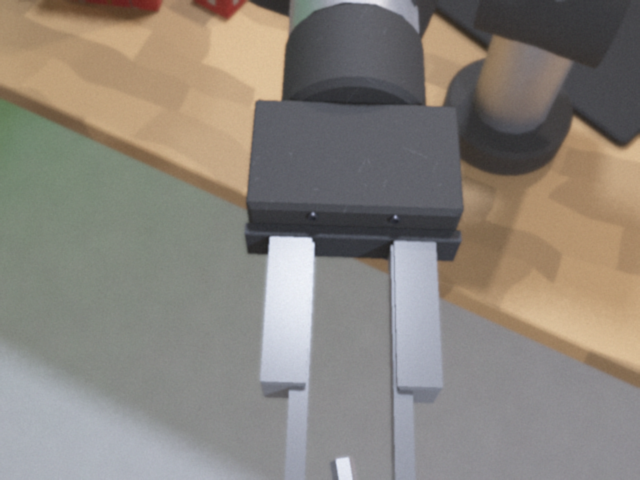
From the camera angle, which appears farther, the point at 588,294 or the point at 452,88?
the point at 452,88

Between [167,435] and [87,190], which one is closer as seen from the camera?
[167,435]

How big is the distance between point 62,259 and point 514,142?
91.7cm

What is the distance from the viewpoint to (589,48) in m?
0.500

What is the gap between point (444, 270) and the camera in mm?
603

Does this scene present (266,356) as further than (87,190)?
No

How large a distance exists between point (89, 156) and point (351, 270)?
1.800ft

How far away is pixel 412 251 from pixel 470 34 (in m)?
0.473

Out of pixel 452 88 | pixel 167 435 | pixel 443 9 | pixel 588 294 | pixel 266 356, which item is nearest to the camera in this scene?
pixel 266 356

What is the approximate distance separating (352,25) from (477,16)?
22.5cm

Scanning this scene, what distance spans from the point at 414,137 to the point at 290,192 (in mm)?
60

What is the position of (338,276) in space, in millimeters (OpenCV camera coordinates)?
(33, 65, 1280)

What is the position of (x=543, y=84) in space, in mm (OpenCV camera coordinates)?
(175, -122, 567)

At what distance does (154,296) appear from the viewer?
1255 millimetres

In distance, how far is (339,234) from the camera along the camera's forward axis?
304 millimetres

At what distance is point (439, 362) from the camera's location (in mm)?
278

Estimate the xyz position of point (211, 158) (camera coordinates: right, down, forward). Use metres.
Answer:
(-0.097, -0.073, 0.648)

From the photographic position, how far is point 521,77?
56.2 centimetres

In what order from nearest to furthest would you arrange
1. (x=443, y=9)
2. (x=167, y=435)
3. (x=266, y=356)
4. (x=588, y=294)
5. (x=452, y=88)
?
(x=266, y=356) < (x=588, y=294) < (x=452, y=88) < (x=443, y=9) < (x=167, y=435)

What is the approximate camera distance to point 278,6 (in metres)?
0.395

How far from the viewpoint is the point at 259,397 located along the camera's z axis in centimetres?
117.9

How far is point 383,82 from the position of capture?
31.3 centimetres

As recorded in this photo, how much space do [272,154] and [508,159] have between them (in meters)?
0.363
